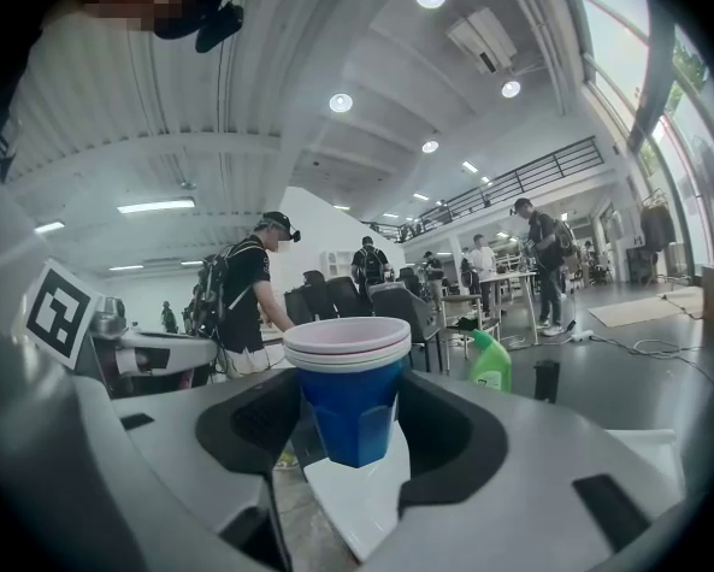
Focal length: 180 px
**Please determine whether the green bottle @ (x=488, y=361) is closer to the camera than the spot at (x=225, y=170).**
yes

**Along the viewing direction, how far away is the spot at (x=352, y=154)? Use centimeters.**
571.2

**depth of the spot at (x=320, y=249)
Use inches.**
156.2

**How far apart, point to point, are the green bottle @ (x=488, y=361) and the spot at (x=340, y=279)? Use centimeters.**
138.5

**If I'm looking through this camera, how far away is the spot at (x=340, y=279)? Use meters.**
1.600

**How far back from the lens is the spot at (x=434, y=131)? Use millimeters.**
4785

